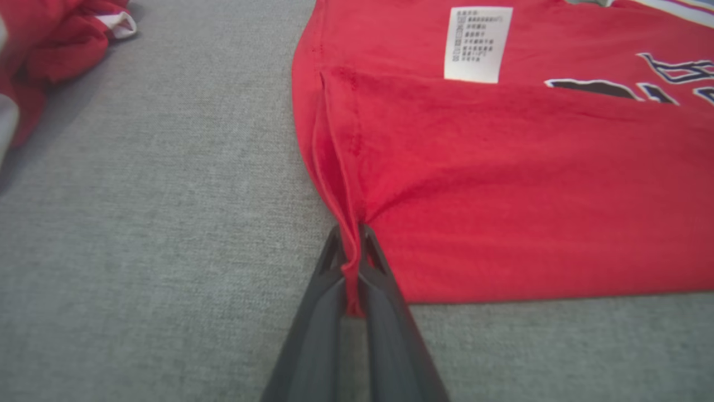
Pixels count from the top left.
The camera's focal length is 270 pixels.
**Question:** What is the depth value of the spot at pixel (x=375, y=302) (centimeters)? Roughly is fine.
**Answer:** 7 centimeters

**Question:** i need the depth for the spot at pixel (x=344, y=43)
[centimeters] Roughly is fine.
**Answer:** 16 centimeters

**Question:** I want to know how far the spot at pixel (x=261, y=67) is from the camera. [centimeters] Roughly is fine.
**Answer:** 15 centimeters

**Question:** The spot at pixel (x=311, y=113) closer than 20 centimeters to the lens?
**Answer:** yep

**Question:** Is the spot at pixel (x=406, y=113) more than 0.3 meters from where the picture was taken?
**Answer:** nope

